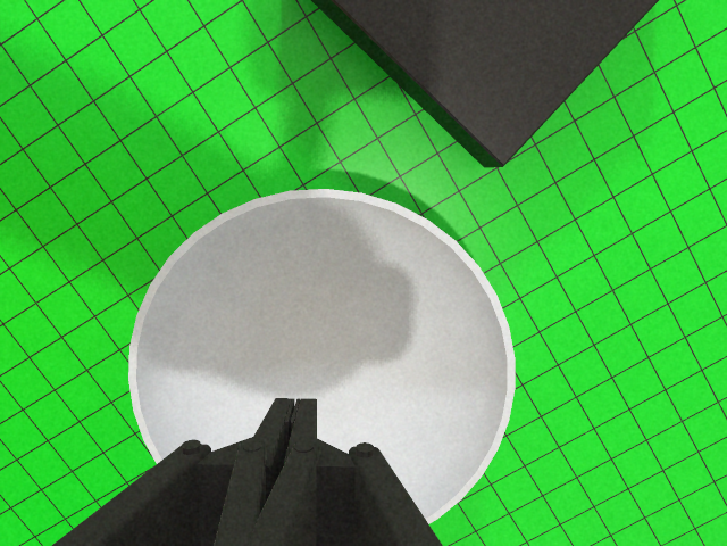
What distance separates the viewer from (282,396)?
0.796 ft

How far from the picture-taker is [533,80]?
7.46 inches

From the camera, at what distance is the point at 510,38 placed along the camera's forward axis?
187mm

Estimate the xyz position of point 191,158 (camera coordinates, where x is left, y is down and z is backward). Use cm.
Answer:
(7.5, -5.0, -22.5)

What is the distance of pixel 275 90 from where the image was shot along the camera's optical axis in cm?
22.0

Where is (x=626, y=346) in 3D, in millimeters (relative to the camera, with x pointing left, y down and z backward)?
(-123, 34, -243)

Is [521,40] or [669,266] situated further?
[669,266]

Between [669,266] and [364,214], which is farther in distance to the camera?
[669,266]

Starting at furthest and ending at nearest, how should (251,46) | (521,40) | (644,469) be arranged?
1. (644,469)
2. (251,46)
3. (521,40)

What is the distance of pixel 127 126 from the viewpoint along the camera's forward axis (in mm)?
223

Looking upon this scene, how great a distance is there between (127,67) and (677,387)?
11.31 inches

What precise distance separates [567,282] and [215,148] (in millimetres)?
168

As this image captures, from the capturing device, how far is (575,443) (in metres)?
0.253

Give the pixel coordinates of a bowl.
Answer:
(329, 337)

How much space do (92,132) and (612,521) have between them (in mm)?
307

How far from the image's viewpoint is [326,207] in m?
0.204

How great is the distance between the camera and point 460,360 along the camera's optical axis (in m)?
0.227

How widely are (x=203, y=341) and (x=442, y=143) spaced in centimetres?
13.5
